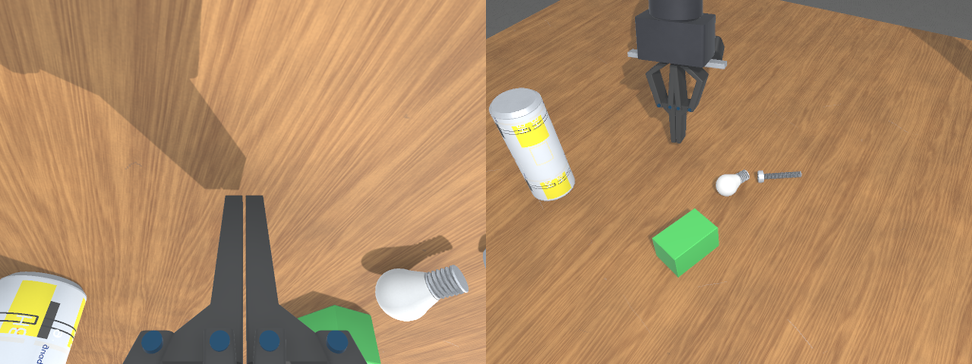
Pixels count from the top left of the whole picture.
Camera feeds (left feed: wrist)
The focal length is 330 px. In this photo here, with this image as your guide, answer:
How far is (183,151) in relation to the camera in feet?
0.372

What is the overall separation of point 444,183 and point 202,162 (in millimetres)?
91

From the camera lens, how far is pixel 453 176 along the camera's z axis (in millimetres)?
120

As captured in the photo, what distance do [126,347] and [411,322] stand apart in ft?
0.953

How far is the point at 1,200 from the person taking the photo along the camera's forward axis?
140 mm

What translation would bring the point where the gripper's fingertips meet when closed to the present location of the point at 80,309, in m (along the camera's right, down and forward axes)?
(-0.106, 0.069, 0.089)

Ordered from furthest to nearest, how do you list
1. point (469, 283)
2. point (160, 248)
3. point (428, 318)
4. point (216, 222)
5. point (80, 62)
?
point (428, 318)
point (469, 283)
point (160, 248)
point (216, 222)
point (80, 62)

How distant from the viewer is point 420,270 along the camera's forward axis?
184 millimetres

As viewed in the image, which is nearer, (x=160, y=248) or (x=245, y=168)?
(x=245, y=168)

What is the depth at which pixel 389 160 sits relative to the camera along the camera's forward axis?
11.4 cm

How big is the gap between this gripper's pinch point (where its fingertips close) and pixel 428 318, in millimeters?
211

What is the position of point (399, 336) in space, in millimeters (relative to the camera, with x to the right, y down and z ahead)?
(141, 139, 293)

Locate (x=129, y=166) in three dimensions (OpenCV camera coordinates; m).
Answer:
(-0.042, -0.005, 0.121)

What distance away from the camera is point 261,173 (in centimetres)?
12.1

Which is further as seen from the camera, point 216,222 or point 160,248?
point 160,248

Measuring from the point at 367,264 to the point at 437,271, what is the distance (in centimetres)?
3.3

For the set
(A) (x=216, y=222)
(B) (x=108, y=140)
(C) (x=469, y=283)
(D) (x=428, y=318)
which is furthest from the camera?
(D) (x=428, y=318)

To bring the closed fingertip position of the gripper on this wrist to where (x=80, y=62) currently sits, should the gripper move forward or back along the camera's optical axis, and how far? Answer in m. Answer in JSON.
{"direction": "back", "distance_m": 0.035}

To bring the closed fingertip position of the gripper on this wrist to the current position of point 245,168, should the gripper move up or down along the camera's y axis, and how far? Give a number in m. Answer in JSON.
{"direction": "up", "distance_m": 0.019}

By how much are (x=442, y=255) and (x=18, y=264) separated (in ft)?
0.779

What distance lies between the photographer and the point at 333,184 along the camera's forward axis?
126 mm

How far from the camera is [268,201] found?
0.135 meters

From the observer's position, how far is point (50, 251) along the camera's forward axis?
0.178 metres

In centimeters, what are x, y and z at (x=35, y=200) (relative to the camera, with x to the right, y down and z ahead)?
(-8.9, 0.8, 14.0)

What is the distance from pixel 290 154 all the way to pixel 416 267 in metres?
0.119

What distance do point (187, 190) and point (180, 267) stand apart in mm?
77
